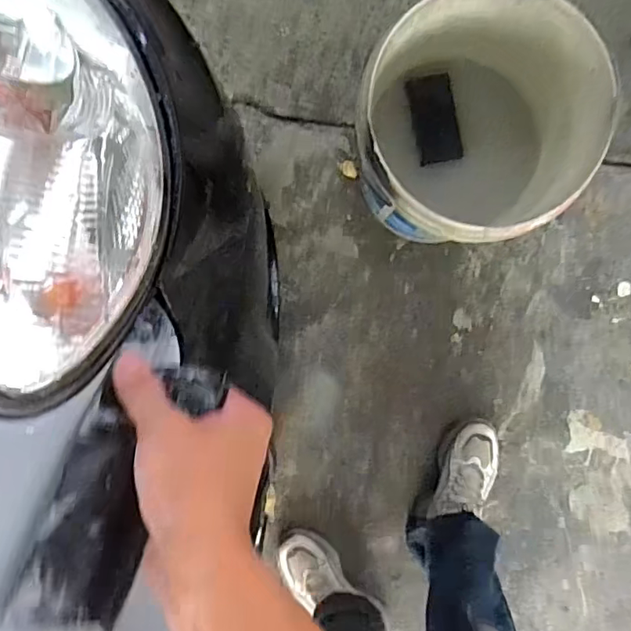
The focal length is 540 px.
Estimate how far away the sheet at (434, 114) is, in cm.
84.2
